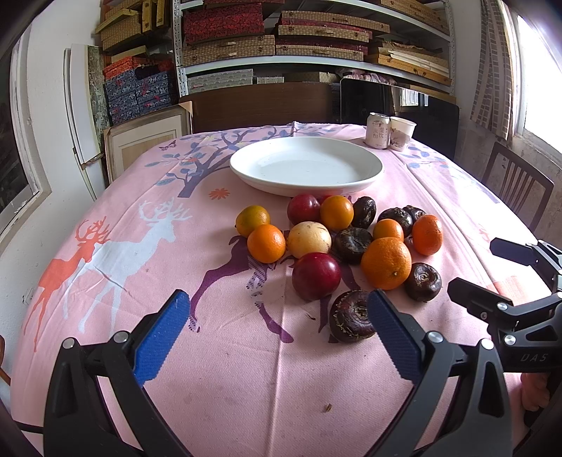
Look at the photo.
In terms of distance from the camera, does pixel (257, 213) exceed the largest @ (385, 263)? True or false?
True.
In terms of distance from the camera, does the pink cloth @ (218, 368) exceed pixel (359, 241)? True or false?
False.
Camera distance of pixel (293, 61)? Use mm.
~947 mm.
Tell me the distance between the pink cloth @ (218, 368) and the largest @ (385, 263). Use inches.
~6.0 in.
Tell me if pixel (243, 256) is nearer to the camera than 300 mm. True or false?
True.
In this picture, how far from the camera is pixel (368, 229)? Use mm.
~246 mm.
